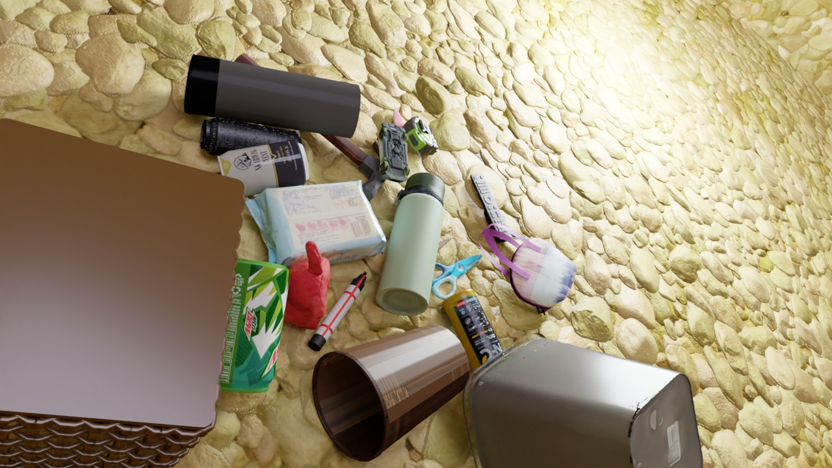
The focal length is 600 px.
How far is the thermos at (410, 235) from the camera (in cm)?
90.7
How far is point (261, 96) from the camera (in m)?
0.833
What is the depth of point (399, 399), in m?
0.686
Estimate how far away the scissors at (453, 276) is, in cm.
96.3
